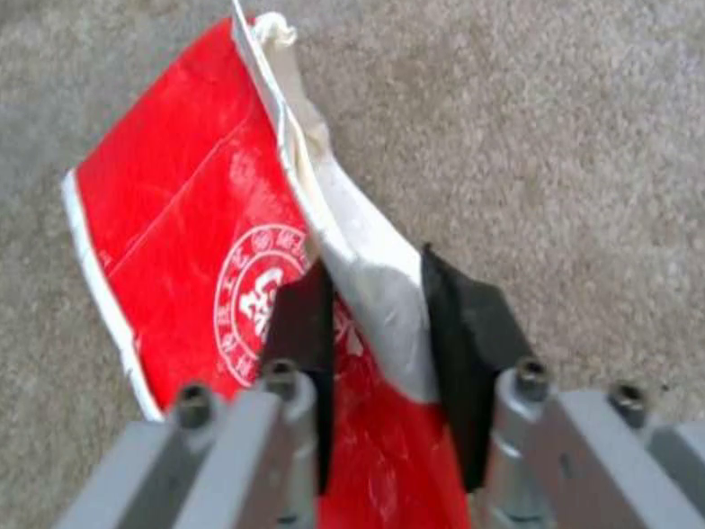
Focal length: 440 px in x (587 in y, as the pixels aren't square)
1. Distance of the packet located at [206, 231] from camera < 350 mm?
Yes
2. Estimate the distance that separates the packet located at [206, 231] and the spot at pixel [670, 50]. Give it in millimeters. Roughly is fine. Tell me briefly.
roughly 177 mm
3. Say which is nearer to the lens: the spot at pixel [76, 470] or the spot at pixel [495, 90]. Tell me briefly.
The spot at pixel [76, 470] is nearer the lens.
4. 400 mm — is the spot at pixel [480, 245] closer than that to the camera?
Yes
5. Distance between the spot at pixel [553, 206] and the spot at pixel [68, 426] please
Give it in millimeters. Roughly is fine. Tell me briefly.
About 184 mm apart.
6. Give me the direct distance from the spot at pixel [76, 470] to the spot at pixel [116, 230]. Give it in millimeters. Roughly is fine. Tell me briefly.
About 65 mm.
7. Range to the spot at pixel [553, 206]? Give it in millimeters. Roughly is fine. Tell me briefly.
The camera is 155 mm from the spot at pixel [553, 206].
